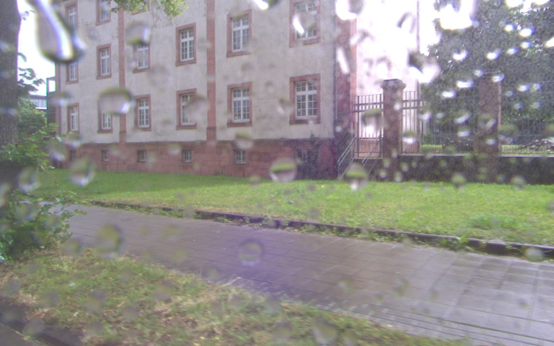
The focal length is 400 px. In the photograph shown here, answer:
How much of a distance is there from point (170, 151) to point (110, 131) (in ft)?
19.2

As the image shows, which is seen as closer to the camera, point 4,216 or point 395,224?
point 4,216

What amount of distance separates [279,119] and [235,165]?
3.36 metres

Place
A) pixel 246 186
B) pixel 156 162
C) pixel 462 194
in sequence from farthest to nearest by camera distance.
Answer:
pixel 156 162 → pixel 246 186 → pixel 462 194

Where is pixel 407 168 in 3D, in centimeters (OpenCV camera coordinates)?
(490, -17, 1458)

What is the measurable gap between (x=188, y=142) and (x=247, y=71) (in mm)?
5191

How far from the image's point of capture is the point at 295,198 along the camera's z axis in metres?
9.48

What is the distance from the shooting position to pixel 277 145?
59.8 feet

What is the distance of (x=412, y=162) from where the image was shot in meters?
14.5

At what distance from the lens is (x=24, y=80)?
602cm

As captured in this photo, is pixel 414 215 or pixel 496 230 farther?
pixel 414 215

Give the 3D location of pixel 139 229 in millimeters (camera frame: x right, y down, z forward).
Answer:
(-2410, 950, 7378)

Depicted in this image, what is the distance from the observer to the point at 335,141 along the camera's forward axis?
16261 mm

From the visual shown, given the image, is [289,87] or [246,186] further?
[289,87]

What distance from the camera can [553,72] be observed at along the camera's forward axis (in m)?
23.8

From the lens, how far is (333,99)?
16.4m

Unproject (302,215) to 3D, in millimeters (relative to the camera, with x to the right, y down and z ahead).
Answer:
(484, 755, 7511)

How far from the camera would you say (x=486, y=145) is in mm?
12881

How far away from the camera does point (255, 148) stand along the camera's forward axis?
19006mm

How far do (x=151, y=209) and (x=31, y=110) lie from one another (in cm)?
373

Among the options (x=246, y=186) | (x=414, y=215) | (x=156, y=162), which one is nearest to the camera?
(x=414, y=215)

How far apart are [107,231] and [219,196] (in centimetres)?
345

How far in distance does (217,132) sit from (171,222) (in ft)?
41.9
